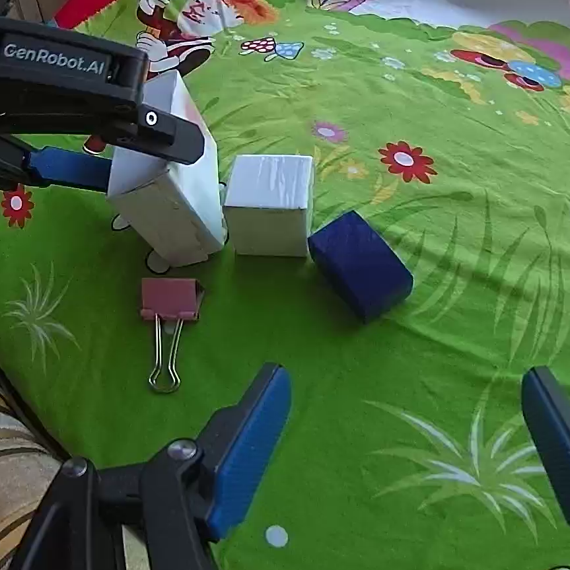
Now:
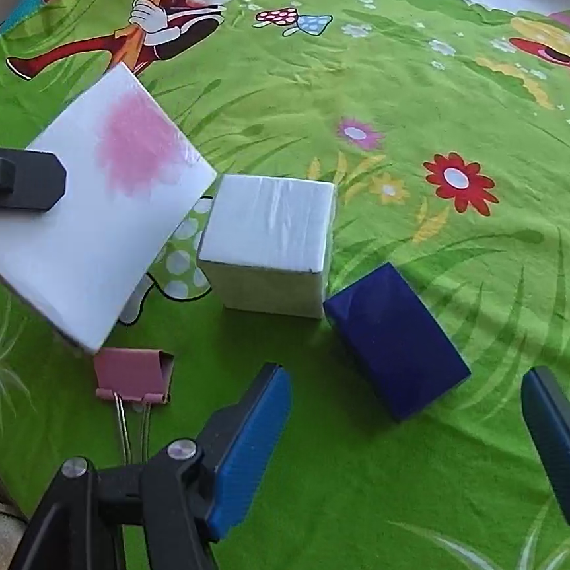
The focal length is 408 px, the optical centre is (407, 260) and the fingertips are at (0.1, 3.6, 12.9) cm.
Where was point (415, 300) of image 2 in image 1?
[377, 238]
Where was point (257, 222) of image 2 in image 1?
[262, 182]
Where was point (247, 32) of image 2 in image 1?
[235, 59]
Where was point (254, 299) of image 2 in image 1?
[259, 241]
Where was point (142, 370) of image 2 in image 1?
[178, 293]
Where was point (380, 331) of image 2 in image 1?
[351, 259]
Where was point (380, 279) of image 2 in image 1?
[350, 222]
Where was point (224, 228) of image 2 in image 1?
[240, 187]
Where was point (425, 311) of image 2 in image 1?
[385, 245]
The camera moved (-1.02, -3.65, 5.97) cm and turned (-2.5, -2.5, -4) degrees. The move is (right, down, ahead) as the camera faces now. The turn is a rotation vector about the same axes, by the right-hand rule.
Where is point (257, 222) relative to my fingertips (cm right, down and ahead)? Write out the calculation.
Same point in image 1: (262, 182)
Lens distortion: too large to triangulate
Depth by eye ≈ 11.8 cm
Right of the camera ≈ -4.6 cm
Down from the camera ≈ -1.2 cm
Offset = (right, down, depth) - fingertips = (-4.6, -1.2, 11.8) - (0.1, 3.6, 12.9) = (-4.7, -4.8, -1.1) cm
Between the fingers? no
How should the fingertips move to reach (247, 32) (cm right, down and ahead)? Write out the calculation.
Same point in image 1: (235, 59)
Lens distortion: too large to triangulate
Depth by eye ≈ 24.3 cm
Right of the camera ≈ -11.5 cm
Down from the camera ≈ -16.4 cm
Offset = (right, down, depth) - fingertips = (-11.5, -16.4, 24.3) - (0.1, 3.6, 12.9) = (-11.6, -20.0, 11.4) cm
Between the fingers? no
